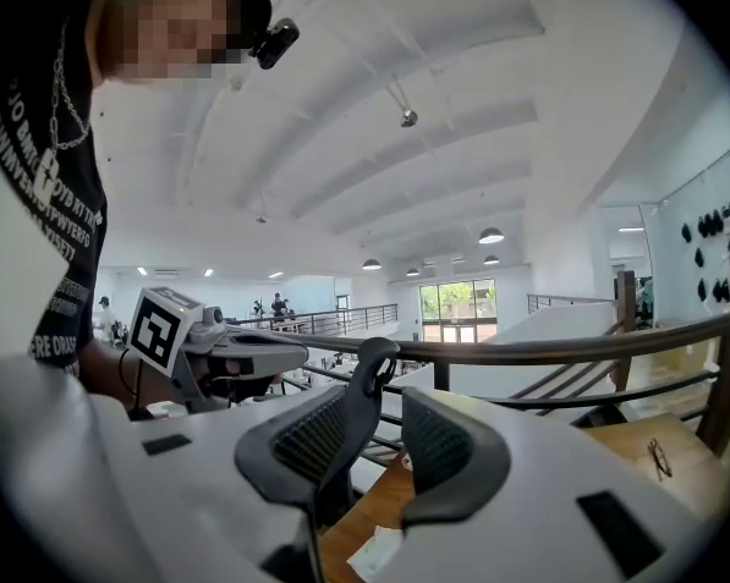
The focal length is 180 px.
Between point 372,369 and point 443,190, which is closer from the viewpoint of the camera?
point 372,369

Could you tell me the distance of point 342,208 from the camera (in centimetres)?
356.6

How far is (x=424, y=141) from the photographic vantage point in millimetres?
1915

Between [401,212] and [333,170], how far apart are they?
1.716 metres

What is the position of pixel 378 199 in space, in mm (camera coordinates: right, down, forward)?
(248, -1780, 3345)

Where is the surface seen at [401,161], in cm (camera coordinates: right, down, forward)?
(51.0, -187.6, 230.7)

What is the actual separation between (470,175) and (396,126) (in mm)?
1594

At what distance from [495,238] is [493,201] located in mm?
1129

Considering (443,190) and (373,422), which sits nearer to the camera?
(373,422)

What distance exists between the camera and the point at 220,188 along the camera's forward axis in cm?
238.0

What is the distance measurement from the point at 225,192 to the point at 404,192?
3.145 metres

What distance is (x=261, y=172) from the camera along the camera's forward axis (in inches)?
90.00

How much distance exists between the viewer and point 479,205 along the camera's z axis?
10.663ft

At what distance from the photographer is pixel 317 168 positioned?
239.4 centimetres

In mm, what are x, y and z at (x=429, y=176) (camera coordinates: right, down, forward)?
(1055, -1913, 2656)

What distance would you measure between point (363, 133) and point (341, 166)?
668 millimetres

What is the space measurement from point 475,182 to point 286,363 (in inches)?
148.67

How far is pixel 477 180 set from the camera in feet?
8.558

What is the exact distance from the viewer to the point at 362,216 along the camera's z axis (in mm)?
3888

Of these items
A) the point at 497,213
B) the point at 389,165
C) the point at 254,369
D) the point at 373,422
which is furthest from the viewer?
the point at 497,213

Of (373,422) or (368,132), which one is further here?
(368,132)

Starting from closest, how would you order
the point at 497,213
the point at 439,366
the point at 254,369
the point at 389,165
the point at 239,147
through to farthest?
the point at 254,369
the point at 439,366
the point at 239,147
the point at 389,165
the point at 497,213

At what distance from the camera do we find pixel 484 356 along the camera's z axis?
1.782ft
